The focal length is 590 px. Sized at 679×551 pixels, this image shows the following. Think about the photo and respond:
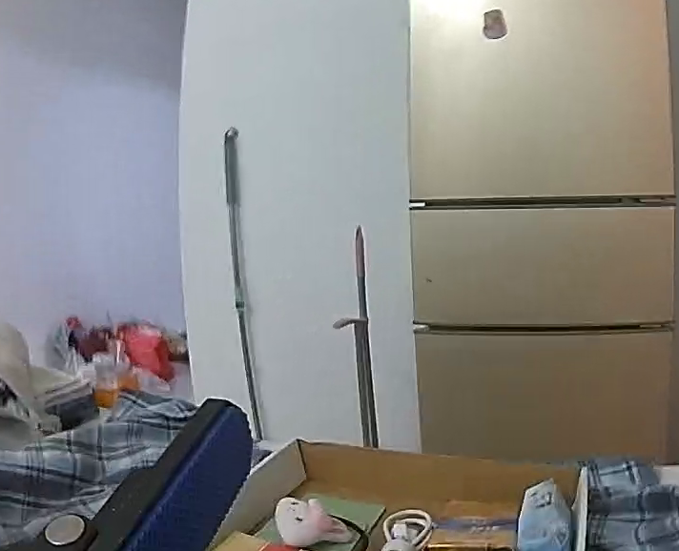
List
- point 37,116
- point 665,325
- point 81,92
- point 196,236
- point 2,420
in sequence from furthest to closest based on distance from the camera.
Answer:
1. point 81,92
2. point 37,116
3. point 196,236
4. point 665,325
5. point 2,420

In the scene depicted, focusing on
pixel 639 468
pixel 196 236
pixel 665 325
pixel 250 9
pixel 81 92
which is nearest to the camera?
pixel 639 468

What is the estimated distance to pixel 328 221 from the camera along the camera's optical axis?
5.795 feet

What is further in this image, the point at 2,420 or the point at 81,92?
the point at 81,92

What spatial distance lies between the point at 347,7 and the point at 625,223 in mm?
1110

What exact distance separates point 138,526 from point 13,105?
10.282 feet

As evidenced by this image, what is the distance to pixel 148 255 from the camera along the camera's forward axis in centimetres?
357.5

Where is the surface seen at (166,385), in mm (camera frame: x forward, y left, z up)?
(3029, 949, -585)

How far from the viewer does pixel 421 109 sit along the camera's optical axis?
111.6 centimetres

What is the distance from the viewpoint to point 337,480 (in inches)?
18.68

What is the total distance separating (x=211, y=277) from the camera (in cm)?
194.2

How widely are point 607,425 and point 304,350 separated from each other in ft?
3.345

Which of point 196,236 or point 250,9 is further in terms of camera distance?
point 196,236

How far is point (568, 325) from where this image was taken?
3.506ft

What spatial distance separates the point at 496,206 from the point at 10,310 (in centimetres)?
259.3

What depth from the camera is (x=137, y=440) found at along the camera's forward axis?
527 mm

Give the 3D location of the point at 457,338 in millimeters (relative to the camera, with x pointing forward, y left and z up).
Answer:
(1150, -232, -127)

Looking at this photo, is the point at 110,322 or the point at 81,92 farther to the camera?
the point at 110,322

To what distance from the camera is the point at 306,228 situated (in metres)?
1.794

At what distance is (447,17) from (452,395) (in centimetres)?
76.6

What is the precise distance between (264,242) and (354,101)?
0.519 m

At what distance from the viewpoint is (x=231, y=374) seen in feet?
6.448

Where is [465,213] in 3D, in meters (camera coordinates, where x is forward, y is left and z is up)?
(1.112, -0.243, 0.121)
